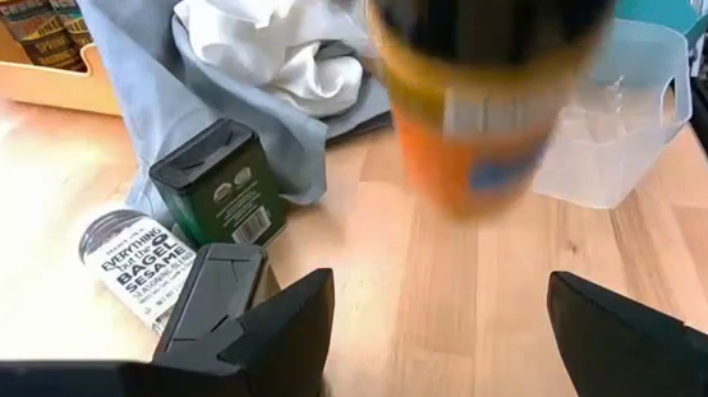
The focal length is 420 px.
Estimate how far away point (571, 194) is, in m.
0.301
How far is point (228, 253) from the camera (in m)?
0.181
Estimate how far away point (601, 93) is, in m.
0.393
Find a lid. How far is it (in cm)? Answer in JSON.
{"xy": [208, 148], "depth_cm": 22.8}
